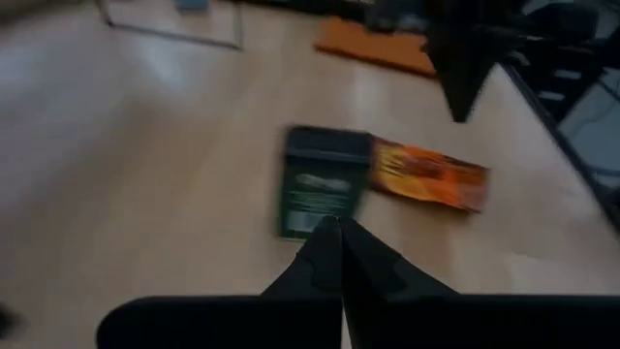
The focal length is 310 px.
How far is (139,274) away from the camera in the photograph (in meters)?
0.20

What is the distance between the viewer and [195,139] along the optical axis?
0.30 m

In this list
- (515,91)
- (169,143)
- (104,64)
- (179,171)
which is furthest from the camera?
(515,91)

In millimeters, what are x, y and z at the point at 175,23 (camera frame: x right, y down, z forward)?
(-214, -241, 488)

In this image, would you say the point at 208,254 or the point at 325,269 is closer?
the point at 325,269

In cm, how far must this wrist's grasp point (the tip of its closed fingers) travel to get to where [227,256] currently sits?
13.0

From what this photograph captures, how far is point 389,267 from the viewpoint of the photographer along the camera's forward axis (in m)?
0.07

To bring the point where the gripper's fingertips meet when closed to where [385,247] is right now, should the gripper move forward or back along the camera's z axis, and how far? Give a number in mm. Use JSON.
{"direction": "back", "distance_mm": 29}

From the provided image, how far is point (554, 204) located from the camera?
0.29m

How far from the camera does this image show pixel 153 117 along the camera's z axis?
1.033 feet

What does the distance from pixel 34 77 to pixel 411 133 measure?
42.0cm

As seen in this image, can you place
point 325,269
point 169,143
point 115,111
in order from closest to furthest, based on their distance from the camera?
1. point 325,269
2. point 169,143
3. point 115,111

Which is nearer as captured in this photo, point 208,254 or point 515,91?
point 208,254

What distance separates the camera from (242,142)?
0.991 ft

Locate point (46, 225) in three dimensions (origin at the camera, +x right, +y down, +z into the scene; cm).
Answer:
(-18.4, 3.3, 21.5)

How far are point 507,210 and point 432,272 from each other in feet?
0.36

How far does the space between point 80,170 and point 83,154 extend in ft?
0.07

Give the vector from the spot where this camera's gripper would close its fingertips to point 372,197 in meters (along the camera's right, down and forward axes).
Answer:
(0.042, -0.002, 0.162)

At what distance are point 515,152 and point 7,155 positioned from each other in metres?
0.49

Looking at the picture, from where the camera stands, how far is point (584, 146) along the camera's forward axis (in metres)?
1.76

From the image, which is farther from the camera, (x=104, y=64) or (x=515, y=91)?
(x=515, y=91)

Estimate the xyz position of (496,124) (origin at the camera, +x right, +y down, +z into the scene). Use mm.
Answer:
(227, -65, 384)

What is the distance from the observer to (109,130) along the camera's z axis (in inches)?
11.56

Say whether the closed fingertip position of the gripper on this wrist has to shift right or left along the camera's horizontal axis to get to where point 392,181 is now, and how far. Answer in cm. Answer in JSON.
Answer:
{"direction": "right", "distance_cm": 6.2}

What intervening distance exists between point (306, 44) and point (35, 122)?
35.5 cm

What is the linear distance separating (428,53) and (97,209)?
308 millimetres

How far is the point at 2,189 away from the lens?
0.23 metres
